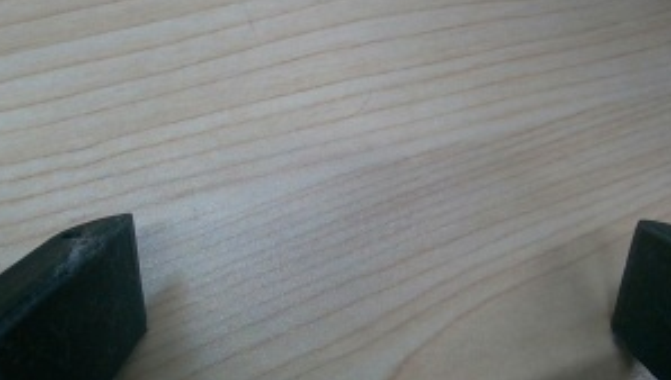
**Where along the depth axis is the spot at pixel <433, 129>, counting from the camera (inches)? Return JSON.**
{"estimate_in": 4.6}

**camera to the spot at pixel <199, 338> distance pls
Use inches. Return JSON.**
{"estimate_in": 3.7}

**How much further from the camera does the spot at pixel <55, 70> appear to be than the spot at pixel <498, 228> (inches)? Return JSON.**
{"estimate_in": 0.8}

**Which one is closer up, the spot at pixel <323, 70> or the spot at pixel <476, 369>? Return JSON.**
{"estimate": "spot at pixel <476, 369>"}

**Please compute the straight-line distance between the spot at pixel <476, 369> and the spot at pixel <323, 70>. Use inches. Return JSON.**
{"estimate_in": 3.1}

